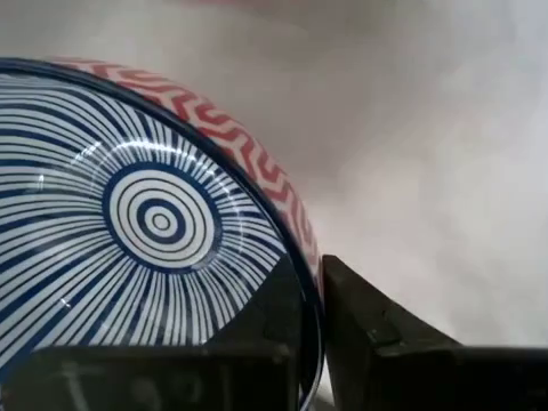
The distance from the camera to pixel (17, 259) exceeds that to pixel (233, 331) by 7 cm.
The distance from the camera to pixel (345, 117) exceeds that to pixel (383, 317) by 6 cm.
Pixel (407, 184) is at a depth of 13 cm.
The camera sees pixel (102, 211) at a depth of 13 cm.
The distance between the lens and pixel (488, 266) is 14 cm.
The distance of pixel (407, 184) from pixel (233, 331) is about 9 cm.
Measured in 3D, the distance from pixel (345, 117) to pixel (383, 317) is 8 cm.
